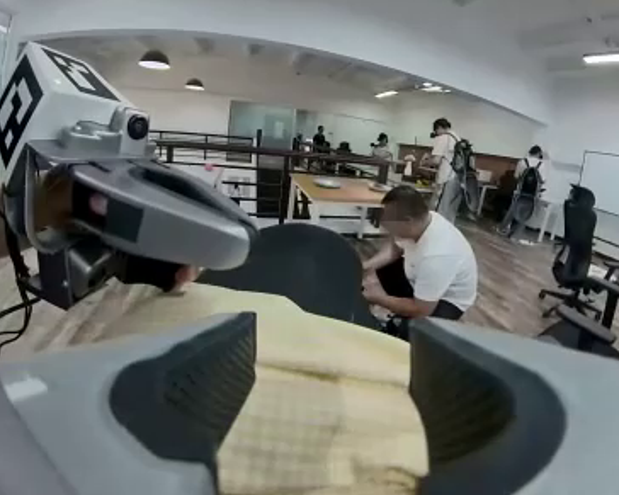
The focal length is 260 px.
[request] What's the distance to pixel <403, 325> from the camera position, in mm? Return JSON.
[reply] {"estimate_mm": 1628}
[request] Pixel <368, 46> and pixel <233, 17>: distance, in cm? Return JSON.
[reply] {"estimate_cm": 166.2}
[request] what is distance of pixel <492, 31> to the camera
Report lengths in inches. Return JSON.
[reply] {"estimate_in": 105.5}
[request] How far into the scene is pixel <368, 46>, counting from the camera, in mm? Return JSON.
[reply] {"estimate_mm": 2497}
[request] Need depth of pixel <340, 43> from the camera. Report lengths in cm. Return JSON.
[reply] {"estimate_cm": 242.4}
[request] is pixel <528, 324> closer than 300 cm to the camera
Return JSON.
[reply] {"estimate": true}
